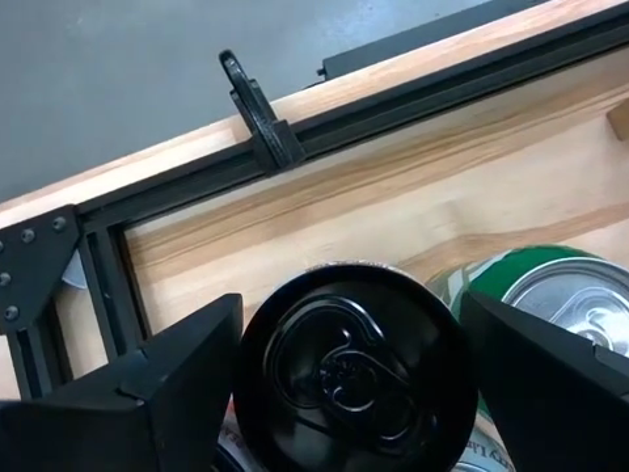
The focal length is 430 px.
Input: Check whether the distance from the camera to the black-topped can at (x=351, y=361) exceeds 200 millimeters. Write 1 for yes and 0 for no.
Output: 0
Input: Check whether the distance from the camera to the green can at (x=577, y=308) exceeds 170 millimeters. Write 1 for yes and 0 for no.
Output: 0
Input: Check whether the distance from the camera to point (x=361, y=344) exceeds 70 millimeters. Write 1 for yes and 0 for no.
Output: 1
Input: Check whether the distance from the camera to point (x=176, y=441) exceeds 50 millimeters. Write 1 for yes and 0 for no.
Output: 1
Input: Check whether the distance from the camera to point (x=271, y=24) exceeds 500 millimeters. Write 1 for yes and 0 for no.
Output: 1
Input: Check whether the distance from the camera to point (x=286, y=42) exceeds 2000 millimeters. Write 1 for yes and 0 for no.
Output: 0
